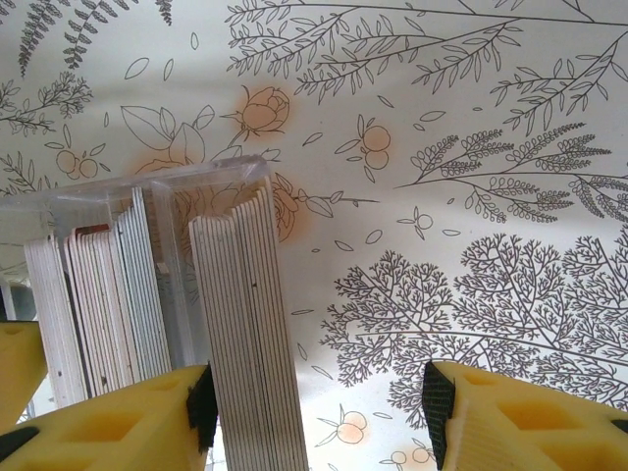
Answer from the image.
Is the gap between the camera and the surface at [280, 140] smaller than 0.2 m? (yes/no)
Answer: yes
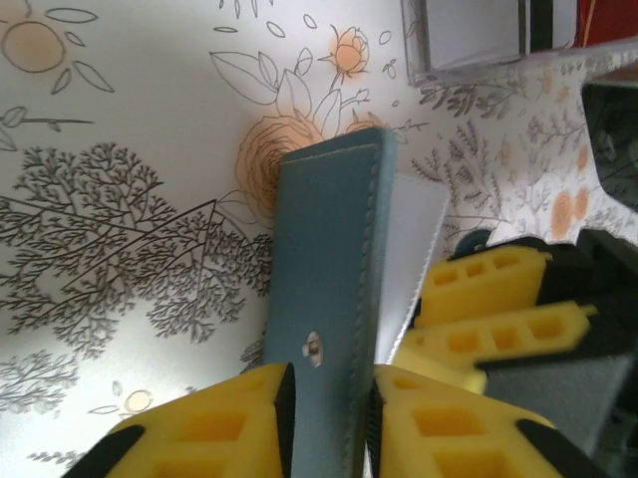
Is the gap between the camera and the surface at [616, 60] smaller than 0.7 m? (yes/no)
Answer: yes
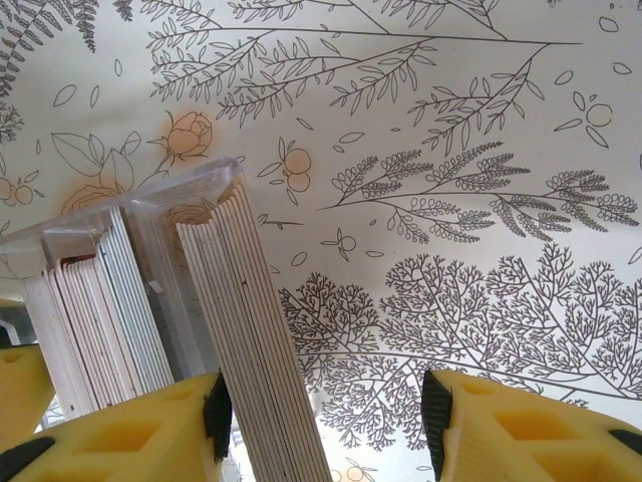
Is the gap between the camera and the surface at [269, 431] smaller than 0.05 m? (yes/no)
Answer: no
